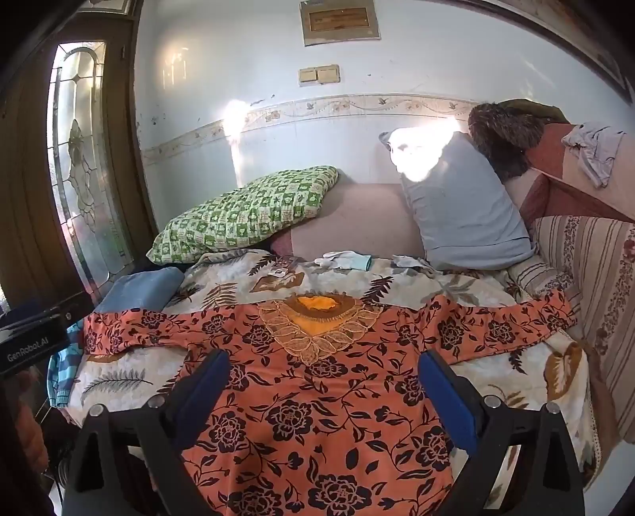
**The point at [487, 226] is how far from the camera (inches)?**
Depth: 22 inches.

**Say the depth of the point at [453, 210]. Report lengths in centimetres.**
About 59 centimetres from the camera.

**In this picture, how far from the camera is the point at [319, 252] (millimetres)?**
The depth is 790 millimetres.

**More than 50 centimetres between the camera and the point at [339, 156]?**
yes

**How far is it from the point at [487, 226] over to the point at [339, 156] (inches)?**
approx 25 inches

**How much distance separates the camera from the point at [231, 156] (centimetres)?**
Looks like 100 centimetres.

